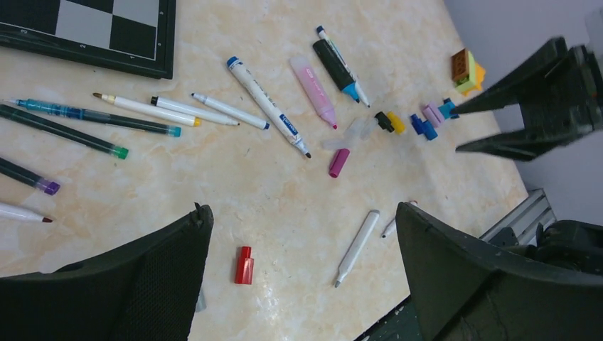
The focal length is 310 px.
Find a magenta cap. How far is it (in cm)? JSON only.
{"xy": [339, 162], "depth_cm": 37.6}
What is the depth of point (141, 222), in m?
0.255
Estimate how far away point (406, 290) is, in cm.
39.0
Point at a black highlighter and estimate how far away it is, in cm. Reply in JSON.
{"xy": [334, 67], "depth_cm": 41.4}
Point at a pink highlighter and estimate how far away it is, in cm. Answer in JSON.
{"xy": [313, 91], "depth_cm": 38.2}
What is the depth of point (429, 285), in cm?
10.9
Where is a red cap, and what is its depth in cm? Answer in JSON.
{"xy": [244, 265], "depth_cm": 27.9}
